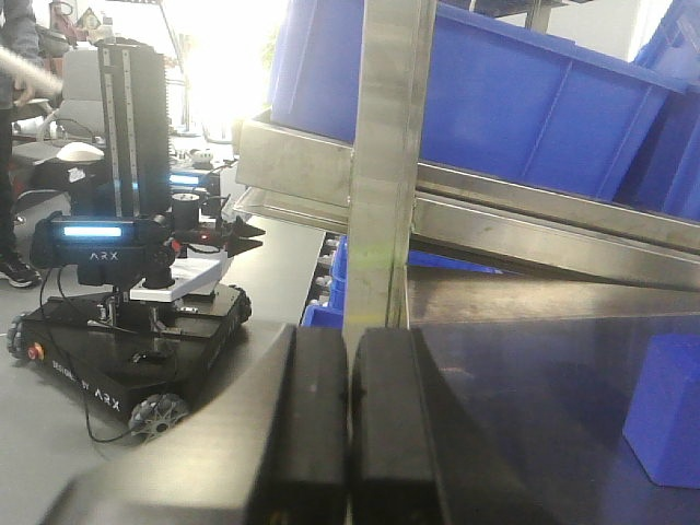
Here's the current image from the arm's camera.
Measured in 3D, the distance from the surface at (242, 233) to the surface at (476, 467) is 1.24 metres.
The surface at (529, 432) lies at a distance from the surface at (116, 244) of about 1.08 metres.
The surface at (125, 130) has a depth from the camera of 1.26 metres.
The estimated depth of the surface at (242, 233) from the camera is 1.29 metres.
